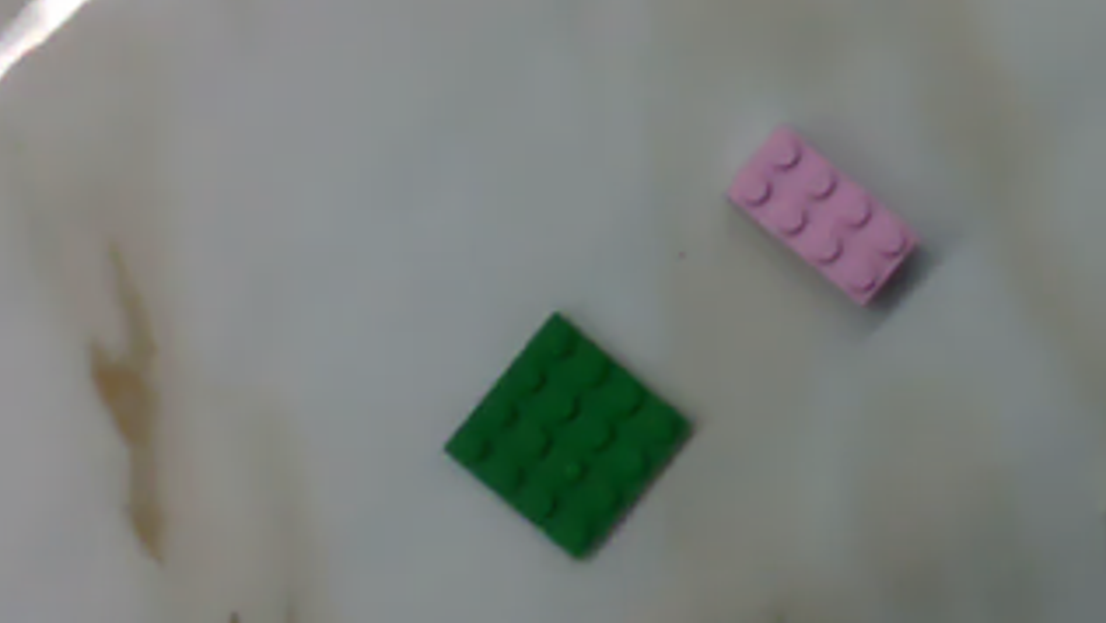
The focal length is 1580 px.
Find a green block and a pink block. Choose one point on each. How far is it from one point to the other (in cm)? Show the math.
Green block: pixel (565, 439), depth ≈ 28.1 cm
Pink block: pixel (799, 197), depth ≈ 27.7 cm
Offset in the image plane ≈ 6.0 cm
Depth offset = 28.1 - 27.7 = 0.4 cm
Total distance = sqrt(offset in the image plane^2 + depth offset^2) = sqrt(6.0^2 + 0.4^2) = 6.0 cm
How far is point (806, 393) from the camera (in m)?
0.283
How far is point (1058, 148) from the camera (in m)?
0.282
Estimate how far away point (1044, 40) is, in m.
0.283
